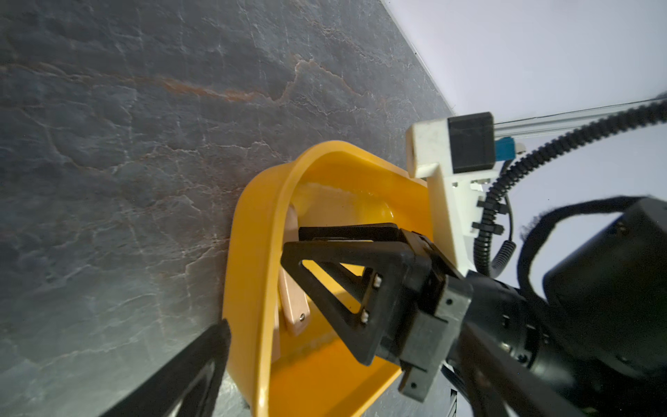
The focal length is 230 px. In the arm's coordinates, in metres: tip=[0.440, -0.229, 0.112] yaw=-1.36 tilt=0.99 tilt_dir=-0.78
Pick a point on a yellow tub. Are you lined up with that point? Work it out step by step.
Yellow tub: pixel (341, 187)
Where the gripper would land if lowered vertically: (225, 289)
Offset right in the picture ≈ 0.107 m
Offset up in the picture ≈ 0.068 m
Picture right, in the arm's axes = (cos(yaw), sin(yaw)) = (cos(-1.36), sin(-1.36)) = (0.209, -0.978)
Picture up, in the arm's axes = (-sin(yaw), cos(yaw)) = (0.978, 0.209)
Move = offset right * picture right + offset up * picture up = 0.107 * (0.209, -0.978) + 0.068 * (0.978, 0.209) = (0.089, -0.090) m
Target = tip + move = (0.440, -0.229) + (0.089, -0.090) = (0.529, -0.319) m
Distance to move = sqrt(0.089^2 + (-0.090)^2) = 0.127 m
Lined up (within 0.02 m)? 0.127 >= 0.02, so no
